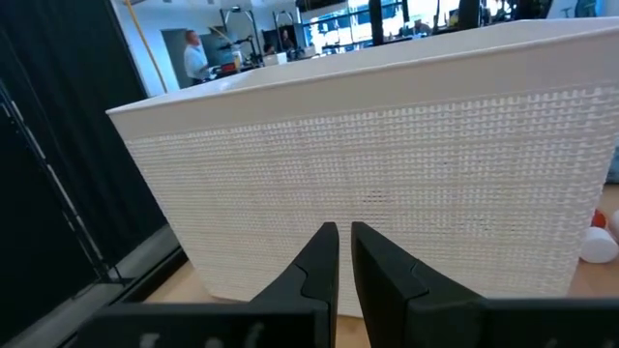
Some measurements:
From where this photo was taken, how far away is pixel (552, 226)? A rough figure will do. 19 cm
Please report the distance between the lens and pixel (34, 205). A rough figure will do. 167 cm
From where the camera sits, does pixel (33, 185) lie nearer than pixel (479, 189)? no
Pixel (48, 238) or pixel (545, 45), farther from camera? pixel (48, 238)
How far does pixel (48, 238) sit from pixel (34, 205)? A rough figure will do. 20 cm
